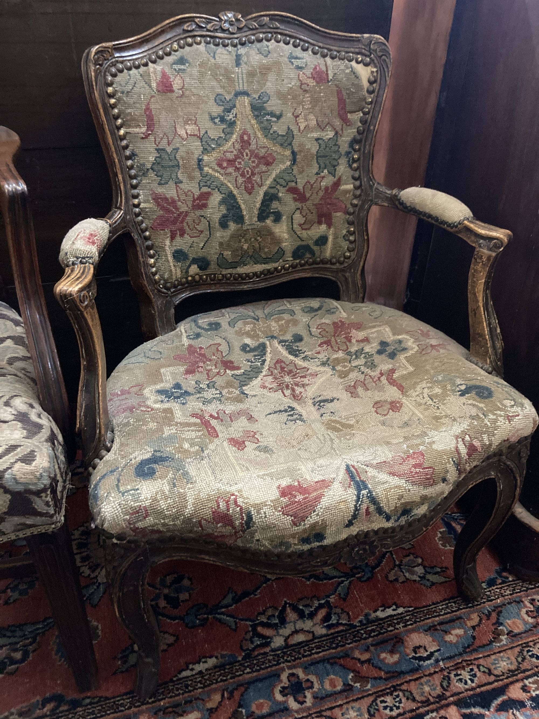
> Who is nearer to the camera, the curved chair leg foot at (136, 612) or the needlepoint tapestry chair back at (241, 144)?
the curved chair leg foot
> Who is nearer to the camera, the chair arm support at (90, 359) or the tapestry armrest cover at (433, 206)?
the chair arm support
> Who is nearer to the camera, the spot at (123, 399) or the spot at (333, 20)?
the spot at (123, 399)
